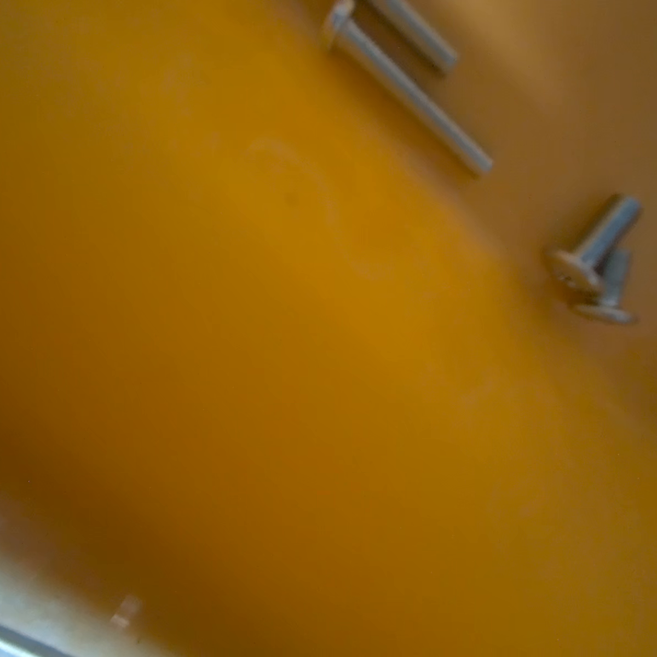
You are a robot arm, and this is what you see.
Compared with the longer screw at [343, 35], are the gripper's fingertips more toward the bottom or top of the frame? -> Bottom.
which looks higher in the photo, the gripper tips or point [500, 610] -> The gripper tips.
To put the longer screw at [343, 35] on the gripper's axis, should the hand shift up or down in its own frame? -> Up.
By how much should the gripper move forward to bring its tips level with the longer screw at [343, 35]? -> 0.6 cm.
